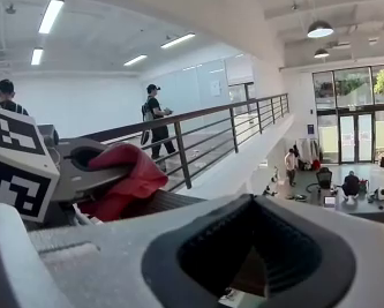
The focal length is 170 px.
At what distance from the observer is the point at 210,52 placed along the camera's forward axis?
4.974 meters

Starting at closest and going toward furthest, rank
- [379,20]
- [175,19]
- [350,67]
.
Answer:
1. [175,19]
2. [379,20]
3. [350,67]

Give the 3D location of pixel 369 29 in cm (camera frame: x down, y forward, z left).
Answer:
(-424.1, 291.7, -600.5)

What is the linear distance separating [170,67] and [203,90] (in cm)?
179.3

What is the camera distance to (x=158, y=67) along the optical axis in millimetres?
6509

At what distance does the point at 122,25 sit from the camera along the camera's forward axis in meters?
4.419

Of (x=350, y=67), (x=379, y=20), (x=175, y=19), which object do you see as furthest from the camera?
(x=350, y=67)

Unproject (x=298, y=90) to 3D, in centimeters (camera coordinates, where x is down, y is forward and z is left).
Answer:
(-258.2, 600.7, -435.6)

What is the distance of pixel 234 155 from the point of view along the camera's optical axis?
9.881ft

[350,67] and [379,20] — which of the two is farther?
[350,67]

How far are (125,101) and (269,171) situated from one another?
625.8 centimetres

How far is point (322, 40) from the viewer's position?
172.60 inches

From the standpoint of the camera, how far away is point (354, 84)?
14.934 feet

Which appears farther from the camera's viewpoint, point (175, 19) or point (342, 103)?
point (342, 103)

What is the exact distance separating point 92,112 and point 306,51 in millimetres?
8726

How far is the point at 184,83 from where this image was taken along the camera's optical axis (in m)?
5.901

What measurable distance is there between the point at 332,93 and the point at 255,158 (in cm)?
549.1

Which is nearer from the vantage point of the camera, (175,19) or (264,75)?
(175,19)

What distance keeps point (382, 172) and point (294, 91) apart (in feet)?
16.782

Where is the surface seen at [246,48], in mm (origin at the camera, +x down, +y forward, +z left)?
(-2151, 2997, -999)

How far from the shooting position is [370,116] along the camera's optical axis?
14.924 feet

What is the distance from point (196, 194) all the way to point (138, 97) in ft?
22.141

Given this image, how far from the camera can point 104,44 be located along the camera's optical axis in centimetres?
545.6
